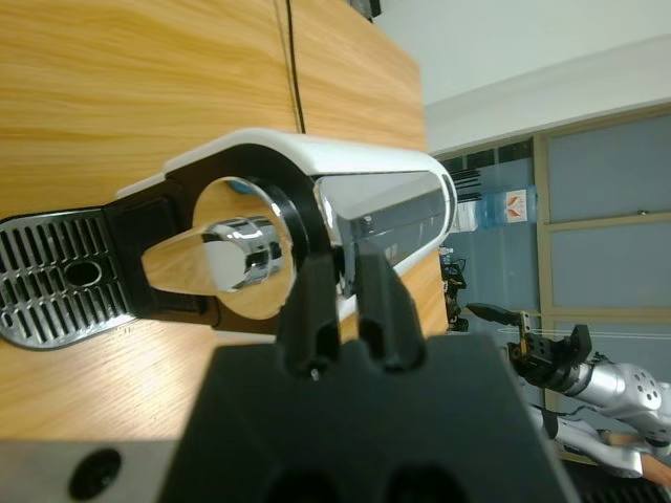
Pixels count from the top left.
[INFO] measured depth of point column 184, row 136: 0.30 m
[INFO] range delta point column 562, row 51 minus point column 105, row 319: 1.23 m
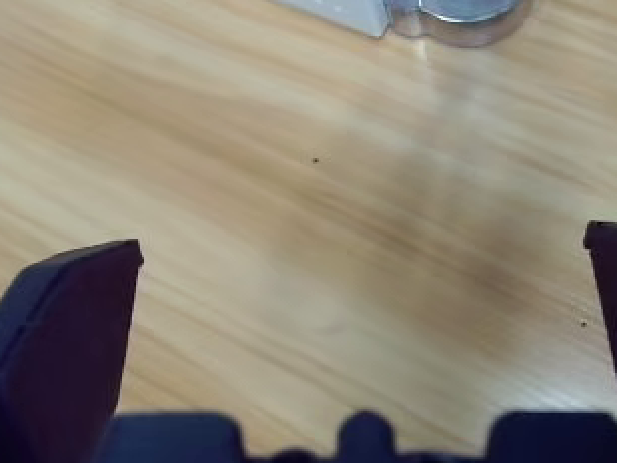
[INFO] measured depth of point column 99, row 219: 0.36 m
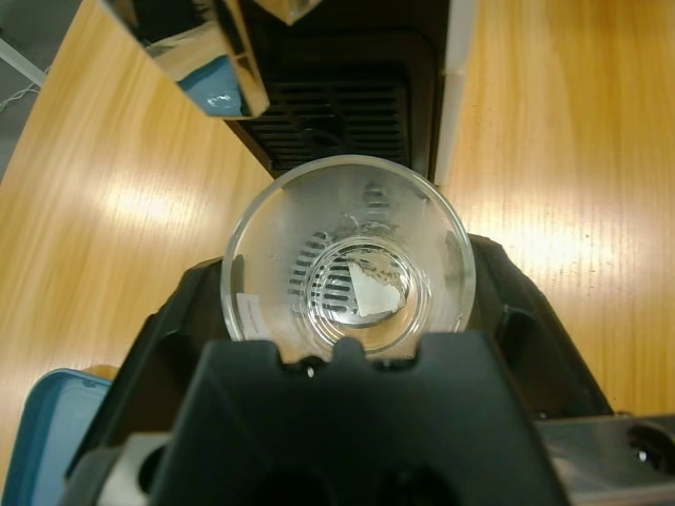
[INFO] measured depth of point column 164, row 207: 0.25 m
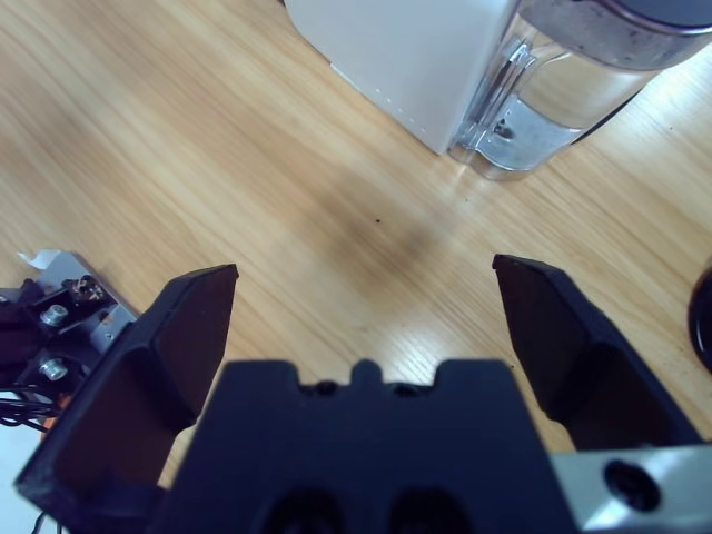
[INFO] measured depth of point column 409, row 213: 0.28 m
